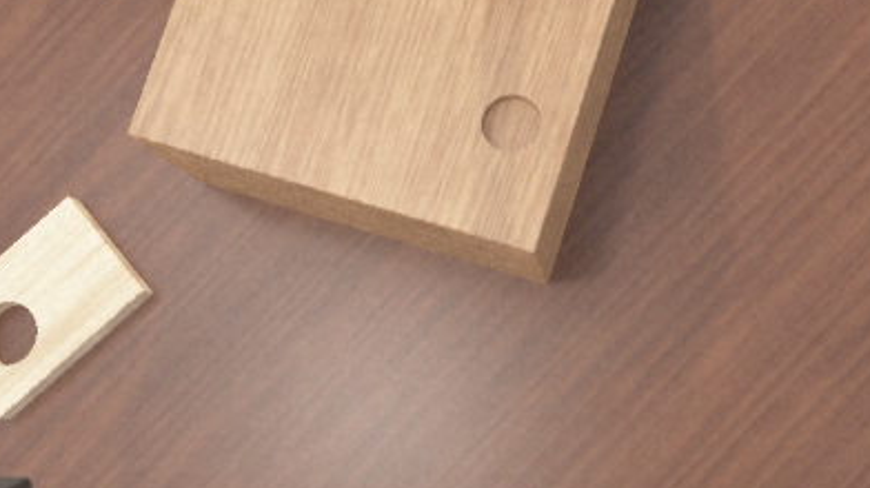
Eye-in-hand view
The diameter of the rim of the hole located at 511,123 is 1.9 cm.
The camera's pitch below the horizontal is 75 deg.
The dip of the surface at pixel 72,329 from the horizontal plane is 0 deg.
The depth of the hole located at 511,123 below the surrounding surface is 0.6 cm.
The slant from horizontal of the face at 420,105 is 0 deg.
